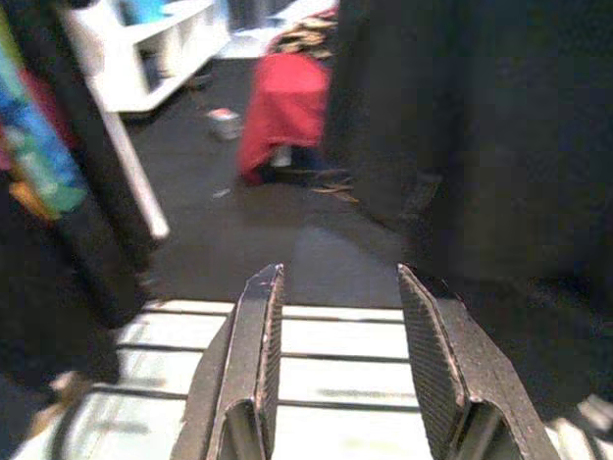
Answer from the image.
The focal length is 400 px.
Operator: distance camera point column 473, row 406
Report lengths in centimetres. Roughly is fine.
Robot: Approx. 7 cm.
Operator: What's nearer the camera in this picture, point column 412, row 319 or point column 189, row 414?
Robot: Point column 189, row 414.
Operator: What distance is point column 13, row 106 from the camera at, in centimetres? Roughly is fine.
Robot: Approx. 39 cm.
Operator: Let me check the distance from point column 473, row 406 to point column 13, row 106. Report lengths in centimetres. Roughly is fine.
Robot: Approx. 48 cm.
